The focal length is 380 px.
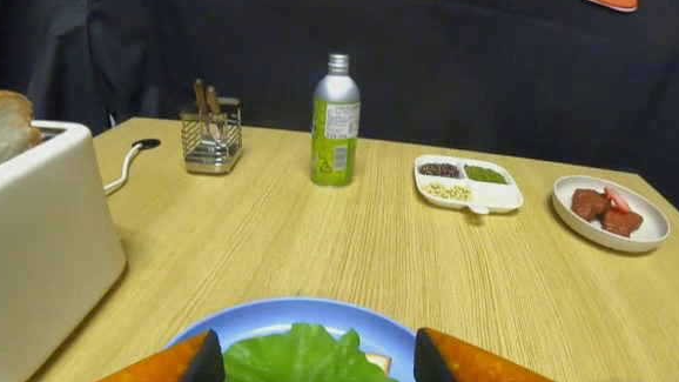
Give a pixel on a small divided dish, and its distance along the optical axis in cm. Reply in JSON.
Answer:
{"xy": [468, 185], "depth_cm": 54.9}

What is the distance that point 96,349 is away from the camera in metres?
0.232

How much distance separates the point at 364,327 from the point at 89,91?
3.283 feet

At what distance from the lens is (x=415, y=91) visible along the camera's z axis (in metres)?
0.765

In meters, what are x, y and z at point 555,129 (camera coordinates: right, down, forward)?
(0.467, -0.147, 0.730)

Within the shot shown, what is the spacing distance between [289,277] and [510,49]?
25.69 inches

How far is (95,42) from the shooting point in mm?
818

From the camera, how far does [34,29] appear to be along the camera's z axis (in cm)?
64.8

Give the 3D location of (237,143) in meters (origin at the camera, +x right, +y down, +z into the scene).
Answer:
(-0.163, -0.087, 0.602)

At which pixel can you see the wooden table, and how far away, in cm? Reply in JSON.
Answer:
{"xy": [320, 249], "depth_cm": 40.6}

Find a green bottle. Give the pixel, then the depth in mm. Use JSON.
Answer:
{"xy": [334, 126], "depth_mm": 504}

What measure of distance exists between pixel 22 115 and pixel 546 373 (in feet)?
1.511

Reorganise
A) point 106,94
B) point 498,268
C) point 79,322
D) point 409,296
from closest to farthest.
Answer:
point 79,322
point 409,296
point 498,268
point 106,94

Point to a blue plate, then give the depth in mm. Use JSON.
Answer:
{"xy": [261, 324], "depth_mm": 264}

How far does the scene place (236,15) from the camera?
30.07 inches

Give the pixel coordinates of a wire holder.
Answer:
(210,136)

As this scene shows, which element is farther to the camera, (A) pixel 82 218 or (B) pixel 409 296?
(B) pixel 409 296

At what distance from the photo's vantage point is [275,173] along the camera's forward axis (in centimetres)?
57.8

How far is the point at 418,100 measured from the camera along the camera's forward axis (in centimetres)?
77.3

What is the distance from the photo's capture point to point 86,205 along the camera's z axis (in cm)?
24.7

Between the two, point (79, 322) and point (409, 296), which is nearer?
point (79, 322)

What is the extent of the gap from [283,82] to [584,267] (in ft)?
2.349
